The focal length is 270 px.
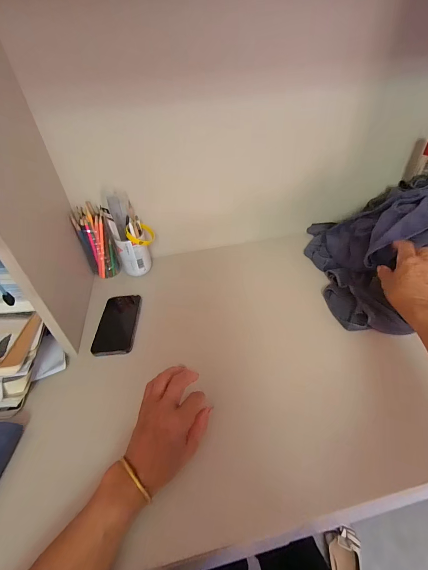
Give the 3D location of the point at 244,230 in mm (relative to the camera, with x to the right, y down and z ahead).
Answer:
(98, -173, 844)

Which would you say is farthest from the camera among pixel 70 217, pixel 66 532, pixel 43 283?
pixel 70 217

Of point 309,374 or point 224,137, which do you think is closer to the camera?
point 309,374

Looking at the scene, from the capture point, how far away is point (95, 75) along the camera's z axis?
0.559 metres

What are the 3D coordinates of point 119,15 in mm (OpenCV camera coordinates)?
(-195, -557, 548)

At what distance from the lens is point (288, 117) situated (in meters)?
0.743

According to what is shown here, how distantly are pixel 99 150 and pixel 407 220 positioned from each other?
0.642m

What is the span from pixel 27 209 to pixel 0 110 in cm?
14.3

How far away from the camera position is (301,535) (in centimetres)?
37.6

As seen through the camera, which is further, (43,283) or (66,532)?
(43,283)

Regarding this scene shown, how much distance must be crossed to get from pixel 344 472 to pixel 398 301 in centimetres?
26.1

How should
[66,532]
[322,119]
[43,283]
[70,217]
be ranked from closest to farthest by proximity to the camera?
[66,532], [43,283], [70,217], [322,119]

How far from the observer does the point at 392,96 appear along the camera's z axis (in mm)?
643

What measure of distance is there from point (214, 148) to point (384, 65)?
0.438 metres

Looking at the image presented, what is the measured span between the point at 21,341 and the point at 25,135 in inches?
13.65

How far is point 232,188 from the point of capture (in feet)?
2.658

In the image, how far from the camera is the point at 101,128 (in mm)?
594

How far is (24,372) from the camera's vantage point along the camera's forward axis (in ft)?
1.287

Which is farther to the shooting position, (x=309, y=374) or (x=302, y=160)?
(x=302, y=160)

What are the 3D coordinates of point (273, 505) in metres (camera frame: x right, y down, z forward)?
(0.088, 0.325, 0.391)

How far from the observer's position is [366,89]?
64.8 cm

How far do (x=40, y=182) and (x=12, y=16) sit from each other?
244 millimetres

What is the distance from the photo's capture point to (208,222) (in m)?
0.818
